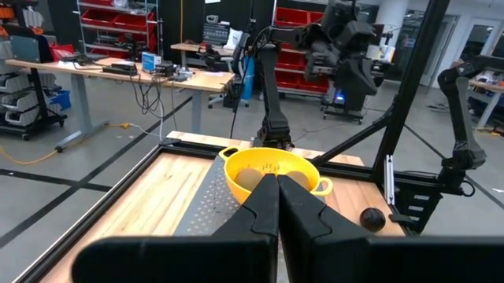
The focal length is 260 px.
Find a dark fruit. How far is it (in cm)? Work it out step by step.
Location: (372, 219)
Opposite edges: (362, 212), (383, 226)
Span in the image = sqrt((383 - 362)**2 + (226 - 212)**2) = 25 px
True span ~ 5.8 cm
Distance from the camera = focal length * true span / span in the image = 260 * 5.8 / 25 = 60.3 cm
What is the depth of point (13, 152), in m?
2.284
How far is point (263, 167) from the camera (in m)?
0.466
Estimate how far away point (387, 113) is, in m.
0.749
